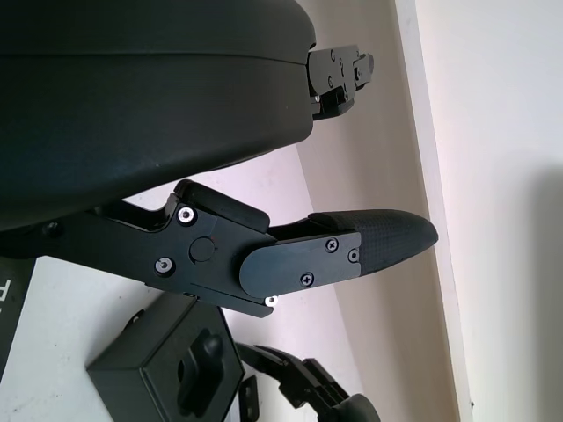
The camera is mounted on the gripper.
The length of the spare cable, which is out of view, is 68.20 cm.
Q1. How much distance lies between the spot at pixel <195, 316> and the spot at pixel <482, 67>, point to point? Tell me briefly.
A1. Around 36.9 centimeters, point to point.

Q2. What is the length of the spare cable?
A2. 68.20 cm

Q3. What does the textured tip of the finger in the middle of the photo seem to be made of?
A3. Black rubber or plastic

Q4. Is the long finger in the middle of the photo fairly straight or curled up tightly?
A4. Fairly straight

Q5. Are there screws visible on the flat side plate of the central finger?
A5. Yes

